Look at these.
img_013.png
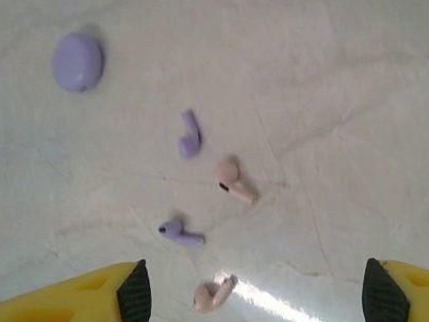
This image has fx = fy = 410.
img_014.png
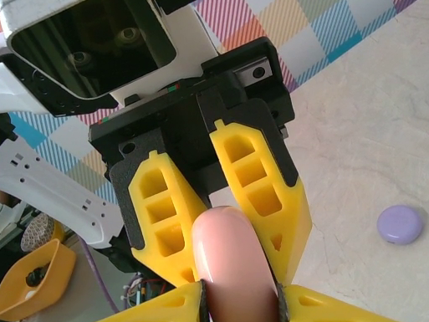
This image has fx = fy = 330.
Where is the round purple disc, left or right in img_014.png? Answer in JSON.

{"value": "right"}

